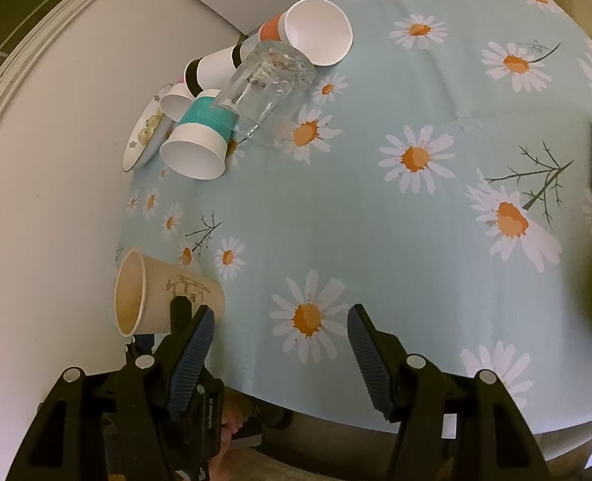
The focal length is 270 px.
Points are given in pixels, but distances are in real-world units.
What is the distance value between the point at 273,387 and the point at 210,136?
0.775 feet

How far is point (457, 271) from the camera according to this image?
13.2 cm

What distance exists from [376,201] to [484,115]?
106mm

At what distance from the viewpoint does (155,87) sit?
807 mm

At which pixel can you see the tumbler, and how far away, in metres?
[266, 92], 0.196 metres

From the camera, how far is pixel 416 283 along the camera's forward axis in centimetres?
14.5

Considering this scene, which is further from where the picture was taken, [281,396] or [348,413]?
[281,396]

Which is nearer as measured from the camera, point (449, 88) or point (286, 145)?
point (449, 88)

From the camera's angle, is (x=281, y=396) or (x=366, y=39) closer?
(x=281, y=396)

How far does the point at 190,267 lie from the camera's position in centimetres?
27.9

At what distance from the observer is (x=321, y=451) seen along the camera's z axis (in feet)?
1.721

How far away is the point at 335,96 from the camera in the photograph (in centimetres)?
21.4

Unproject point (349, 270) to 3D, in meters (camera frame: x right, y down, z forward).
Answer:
(0.036, 0.020, 0.173)

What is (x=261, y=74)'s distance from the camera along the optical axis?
0.190 meters

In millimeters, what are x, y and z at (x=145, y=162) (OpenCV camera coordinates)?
(-289, -152, 438)

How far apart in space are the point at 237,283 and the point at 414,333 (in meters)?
0.153

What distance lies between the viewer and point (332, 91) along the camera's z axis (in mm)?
217

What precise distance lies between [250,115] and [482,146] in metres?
0.176
